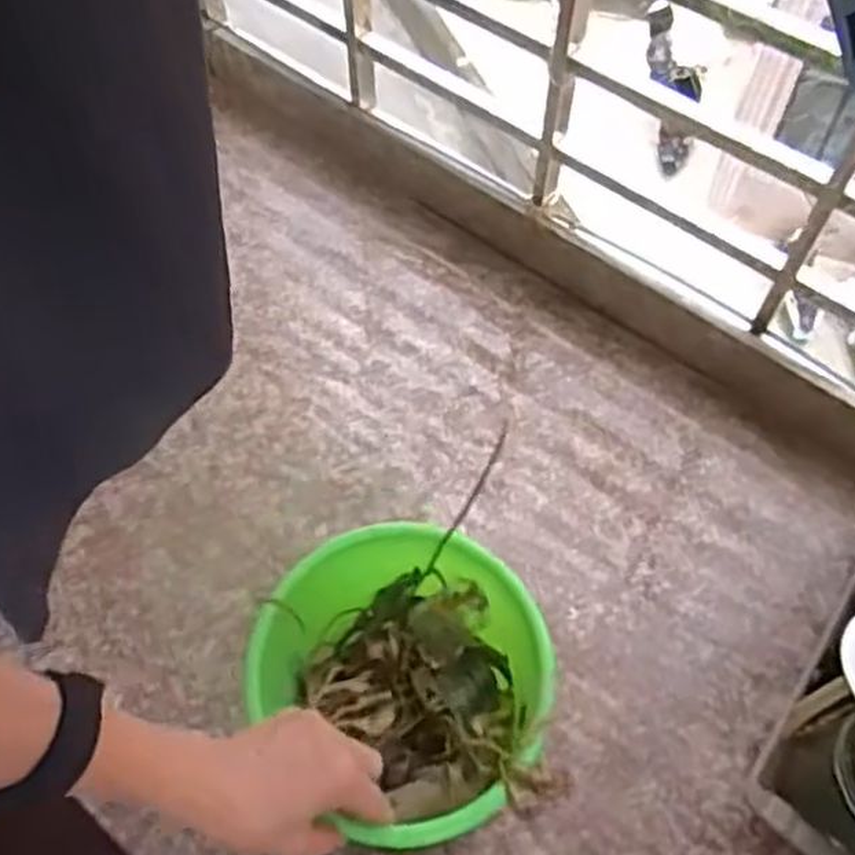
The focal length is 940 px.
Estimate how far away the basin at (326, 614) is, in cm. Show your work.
Opposite edges: (398, 520), (398, 851)
Real size ≈ 23.6 cm
Apparent size = 851 - 520 = 331 px
Depth = focal length · real size / apparent size = 940 · 23.6 / 331 = 67.0 cm
